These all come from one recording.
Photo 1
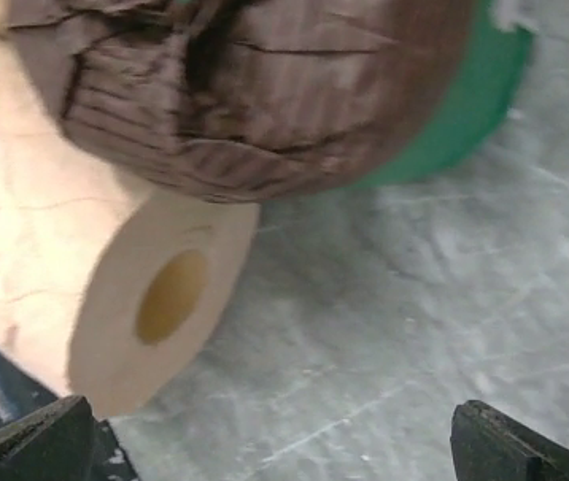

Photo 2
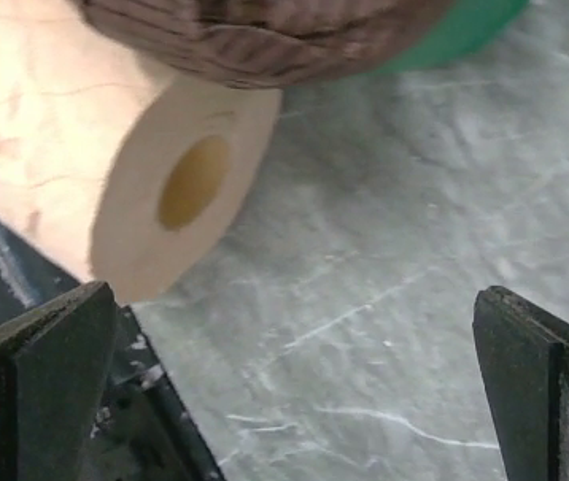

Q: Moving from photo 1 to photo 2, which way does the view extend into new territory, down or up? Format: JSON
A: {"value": "down"}
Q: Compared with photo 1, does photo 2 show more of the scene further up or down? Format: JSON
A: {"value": "down"}
